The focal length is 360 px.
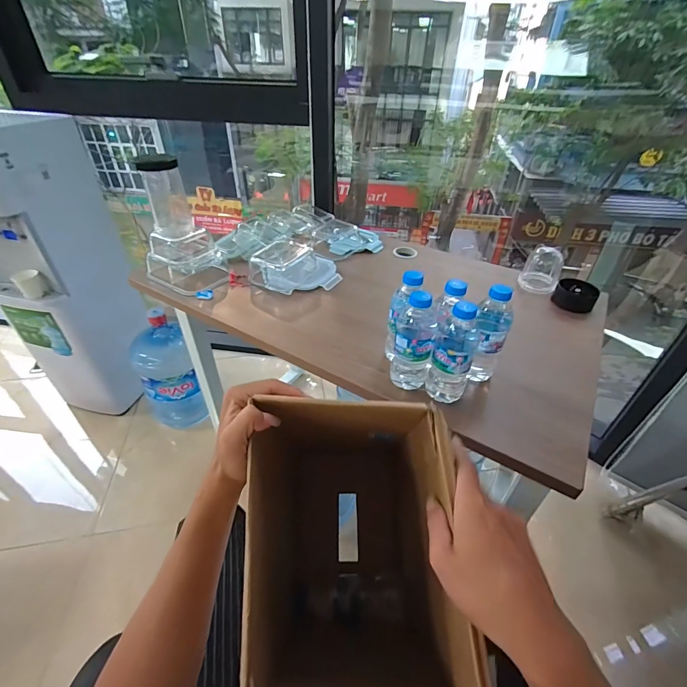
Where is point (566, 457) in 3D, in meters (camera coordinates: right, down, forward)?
(0.312, 0.159, 0.500)

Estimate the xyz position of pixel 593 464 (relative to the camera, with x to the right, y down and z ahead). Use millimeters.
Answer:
(886, 430, 1266)

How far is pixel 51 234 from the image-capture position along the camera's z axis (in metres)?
1.05

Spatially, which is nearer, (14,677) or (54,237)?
(14,677)

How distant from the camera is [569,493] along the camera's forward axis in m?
0.47

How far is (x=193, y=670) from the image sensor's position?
308 mm

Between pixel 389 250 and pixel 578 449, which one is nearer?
pixel 578 449

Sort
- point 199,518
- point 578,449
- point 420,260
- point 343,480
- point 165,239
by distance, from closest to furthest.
point 199,518
point 578,449
point 343,480
point 165,239
point 420,260

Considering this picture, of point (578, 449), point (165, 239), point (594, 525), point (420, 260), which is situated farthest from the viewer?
point (594, 525)

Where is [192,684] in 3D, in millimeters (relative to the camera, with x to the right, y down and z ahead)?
(-128, 290, 305)

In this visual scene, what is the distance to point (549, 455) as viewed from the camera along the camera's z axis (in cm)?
50.0

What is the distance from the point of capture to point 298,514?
60.9 centimetres

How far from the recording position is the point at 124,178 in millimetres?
1516

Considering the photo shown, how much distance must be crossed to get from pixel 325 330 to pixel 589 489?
1.04m

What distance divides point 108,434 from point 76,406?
0.17 meters

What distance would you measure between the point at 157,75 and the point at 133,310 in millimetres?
855

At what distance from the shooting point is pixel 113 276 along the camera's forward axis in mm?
1355

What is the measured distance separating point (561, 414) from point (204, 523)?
0.52 metres

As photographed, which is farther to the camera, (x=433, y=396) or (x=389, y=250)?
(x=389, y=250)

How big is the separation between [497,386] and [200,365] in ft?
2.84

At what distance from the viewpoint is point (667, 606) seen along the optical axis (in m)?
0.96

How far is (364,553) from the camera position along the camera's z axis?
1.942ft

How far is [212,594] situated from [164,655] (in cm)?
5.1
